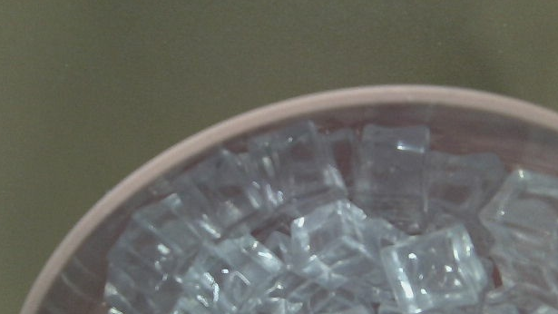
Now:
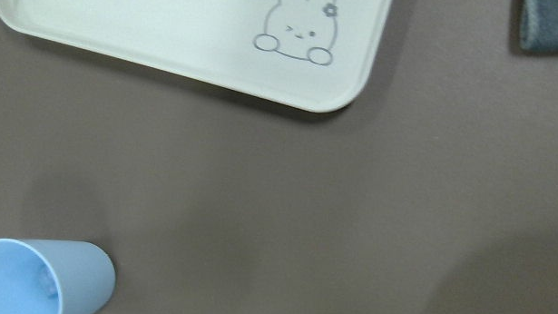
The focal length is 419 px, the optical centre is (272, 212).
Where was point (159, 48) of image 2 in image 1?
out of view
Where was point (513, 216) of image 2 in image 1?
out of view
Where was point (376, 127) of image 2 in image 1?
out of view
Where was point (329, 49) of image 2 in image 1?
out of view
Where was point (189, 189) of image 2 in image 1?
out of view
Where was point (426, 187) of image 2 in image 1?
out of view
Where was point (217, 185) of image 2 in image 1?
out of view
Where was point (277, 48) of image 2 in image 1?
out of view
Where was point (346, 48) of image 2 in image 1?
out of view
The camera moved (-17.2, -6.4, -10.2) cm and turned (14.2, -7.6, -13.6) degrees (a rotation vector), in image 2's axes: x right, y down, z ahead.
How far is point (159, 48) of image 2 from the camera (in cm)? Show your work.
In image 1: out of view, so can't triangulate
Depth ≈ 32.7 cm
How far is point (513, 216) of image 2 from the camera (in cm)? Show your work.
In image 1: out of view, so can't triangulate
Depth ≈ 29.2 cm
